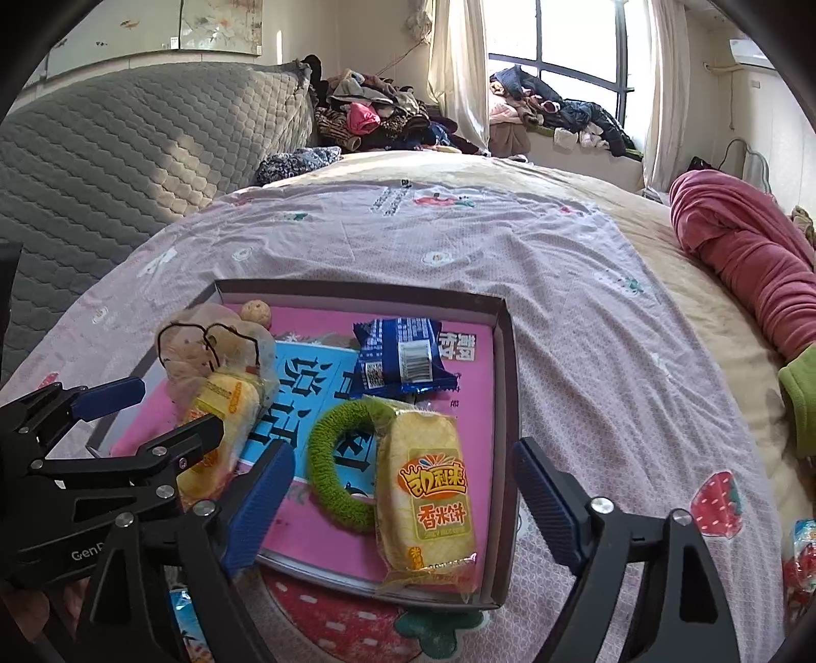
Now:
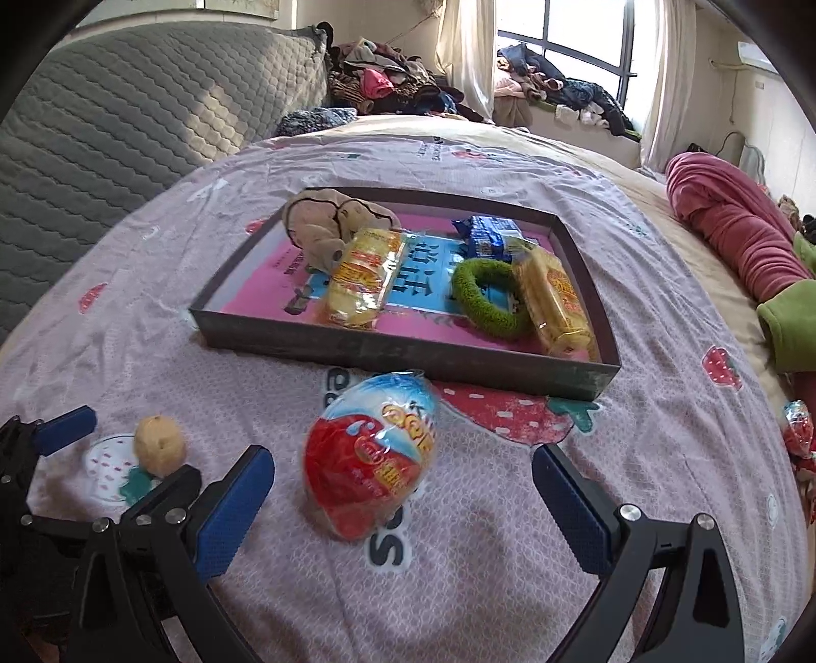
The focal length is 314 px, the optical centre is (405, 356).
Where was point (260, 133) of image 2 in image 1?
[235, 182]
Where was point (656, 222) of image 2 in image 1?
[658, 266]
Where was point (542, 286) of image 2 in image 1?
[390, 491]
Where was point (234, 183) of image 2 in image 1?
[180, 255]
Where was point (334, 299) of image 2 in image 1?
hidden
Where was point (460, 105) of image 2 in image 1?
[454, 136]
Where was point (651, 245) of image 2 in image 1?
[648, 308]
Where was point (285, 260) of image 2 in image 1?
hidden
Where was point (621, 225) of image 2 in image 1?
[610, 282]
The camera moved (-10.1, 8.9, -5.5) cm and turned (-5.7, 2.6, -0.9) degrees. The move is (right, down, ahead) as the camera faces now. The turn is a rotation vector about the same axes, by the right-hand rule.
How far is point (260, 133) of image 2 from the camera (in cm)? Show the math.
Match in image 1: (235, 182)
Lens distortion: too large to triangulate
Depth ≈ 78.8 cm
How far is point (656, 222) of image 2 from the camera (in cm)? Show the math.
Match in image 1: (658, 266)
Lens distortion: too large to triangulate
Depth ≈ 46.4 cm
